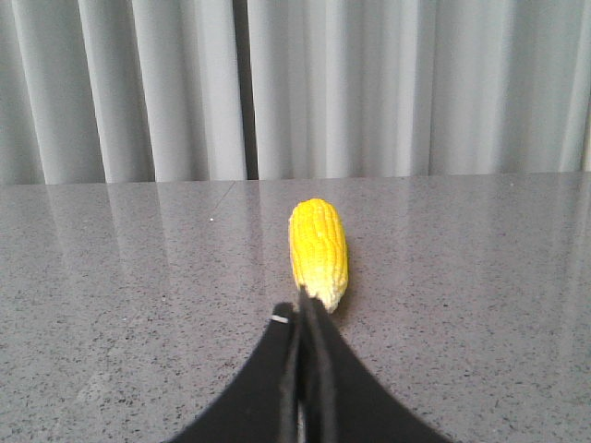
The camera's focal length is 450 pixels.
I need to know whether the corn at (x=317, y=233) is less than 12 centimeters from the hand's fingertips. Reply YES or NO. NO
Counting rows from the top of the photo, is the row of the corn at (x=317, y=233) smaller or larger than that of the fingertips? smaller
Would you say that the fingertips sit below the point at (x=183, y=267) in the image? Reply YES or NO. YES
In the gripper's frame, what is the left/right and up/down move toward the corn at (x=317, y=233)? right: 1.6 centimeters, then down: 8.0 centimeters
